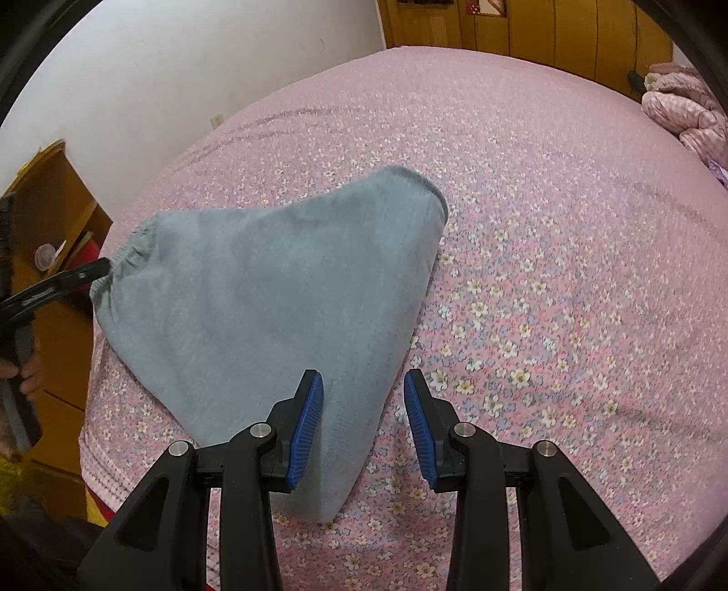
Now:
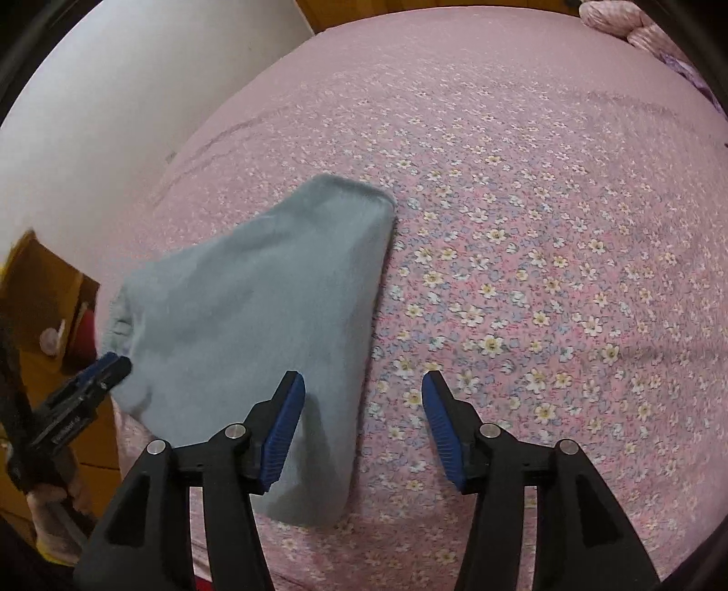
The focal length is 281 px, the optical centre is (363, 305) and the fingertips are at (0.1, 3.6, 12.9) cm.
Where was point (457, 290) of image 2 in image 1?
[499, 324]
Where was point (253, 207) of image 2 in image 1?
[314, 191]
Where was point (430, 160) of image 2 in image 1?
[493, 204]
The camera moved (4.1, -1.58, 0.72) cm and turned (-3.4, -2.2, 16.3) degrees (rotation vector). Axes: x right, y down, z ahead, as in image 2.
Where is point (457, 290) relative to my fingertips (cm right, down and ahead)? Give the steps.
In image 1: (499, 324)
Lens distortion: too large to triangulate
Depth by eye ≈ 16.5 cm
Right of the camera ≈ 5.8 cm
Down from the camera ≈ -0.9 cm
Offset = (right, down, depth) - fingertips = (5.8, -0.9, 16.5) - (0.1, 3.6, 12.9) = (5.7, -4.5, 3.6) cm
Is that point where the fingertips would close? no
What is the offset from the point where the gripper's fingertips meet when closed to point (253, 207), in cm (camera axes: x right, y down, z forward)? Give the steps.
In image 1: (314, 191)
Lens distortion: too large to triangulate
Depth by eye ≈ 28.5 cm
Right of the camera ≈ -12.4 cm
Down from the camera ≈ -11.1 cm
Offset = (right, down, depth) - fingertips = (-12.4, -11.1, 28.5) - (0.1, 3.6, 12.9) = (-12.5, -14.7, 15.6) cm
Is that point where the fingertips would close? no
